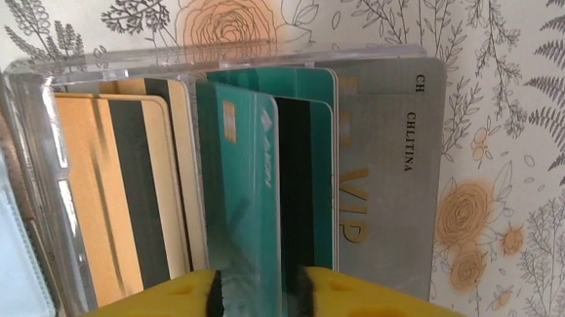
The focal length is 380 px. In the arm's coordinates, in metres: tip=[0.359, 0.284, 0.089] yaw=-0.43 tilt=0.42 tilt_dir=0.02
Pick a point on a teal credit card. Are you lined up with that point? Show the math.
Teal credit card: pixel (238, 119)
Spot straight below the gripper: (258, 282)
Gap right in the image ~ 0.001 m
Gap up in the image ~ 0.039 m
Image right, in the arm's axes = (cos(yaw), sin(yaw)) = (cos(-0.43), sin(-0.43)) = (0.909, -0.417)
Image up, in the arm's axes = (-sin(yaw), cos(yaw)) = (0.417, 0.909)
Move = gap right * image right + gap up * image up = 0.001 * (0.909, -0.417) + 0.039 * (0.417, 0.909) = (0.017, 0.035) m
New position = tip + move = (0.359, 0.284) + (0.017, 0.035) = (0.376, 0.319) m
Length of the move = sqrt(0.017**2 + 0.035**2) = 0.039 m
Lined up (within 0.02 m)? 0.039 >= 0.02, so no
